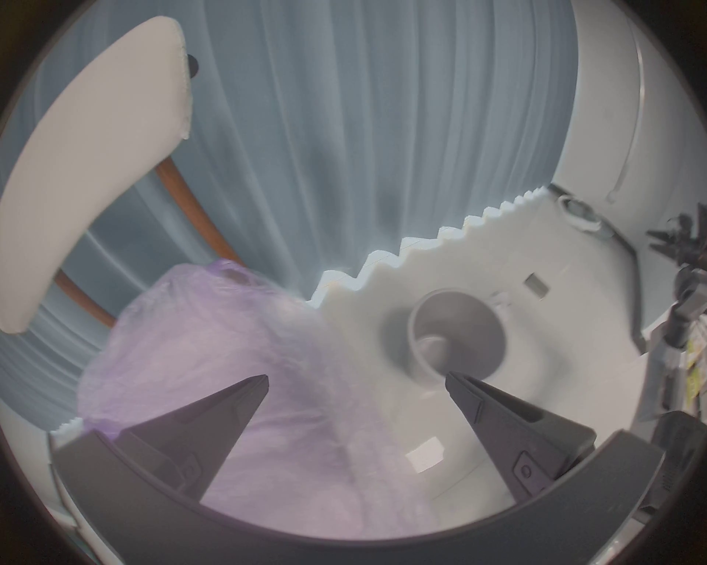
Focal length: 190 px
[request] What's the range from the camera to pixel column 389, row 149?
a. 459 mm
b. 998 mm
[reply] a
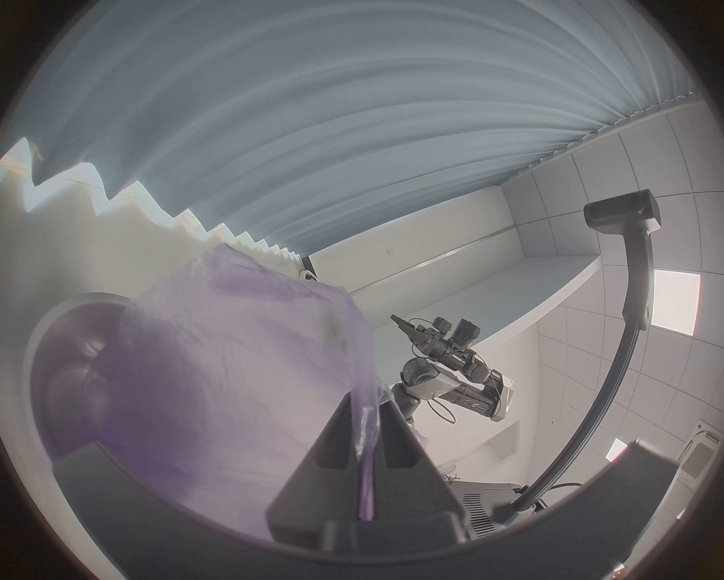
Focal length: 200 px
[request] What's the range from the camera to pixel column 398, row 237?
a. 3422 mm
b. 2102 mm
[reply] b
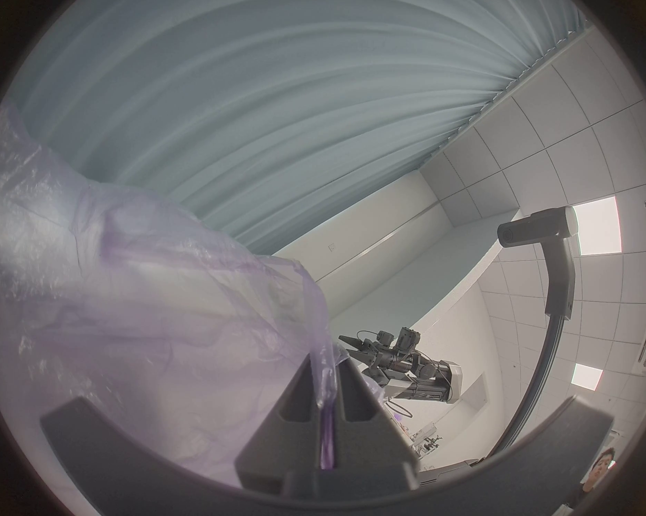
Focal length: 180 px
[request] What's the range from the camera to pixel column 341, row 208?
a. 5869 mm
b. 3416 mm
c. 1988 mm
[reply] c
